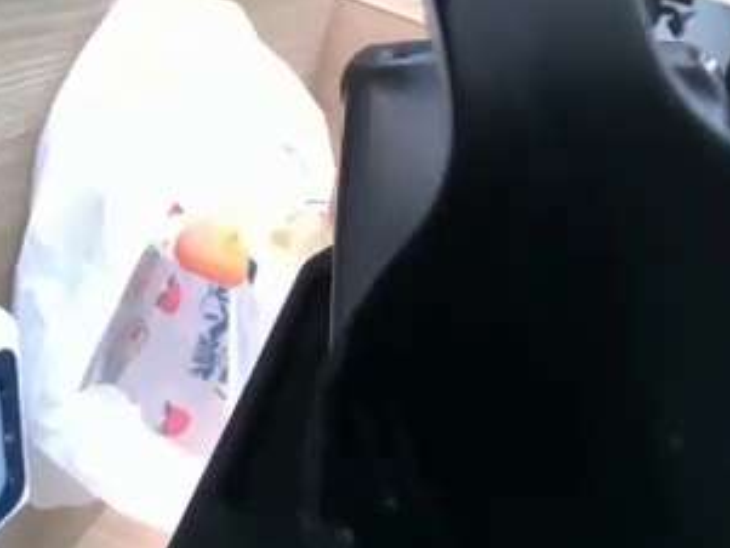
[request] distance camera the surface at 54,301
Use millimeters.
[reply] 404 mm
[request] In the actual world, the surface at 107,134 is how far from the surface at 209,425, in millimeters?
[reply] 235 mm
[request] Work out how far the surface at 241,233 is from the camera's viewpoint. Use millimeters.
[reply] 444 mm
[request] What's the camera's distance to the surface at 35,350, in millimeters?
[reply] 409 mm
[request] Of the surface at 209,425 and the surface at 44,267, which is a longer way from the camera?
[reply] the surface at 209,425
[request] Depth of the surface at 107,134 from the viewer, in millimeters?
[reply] 400 mm
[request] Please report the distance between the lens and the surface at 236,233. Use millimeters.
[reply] 445 mm
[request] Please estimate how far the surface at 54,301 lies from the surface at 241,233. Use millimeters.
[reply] 102 mm
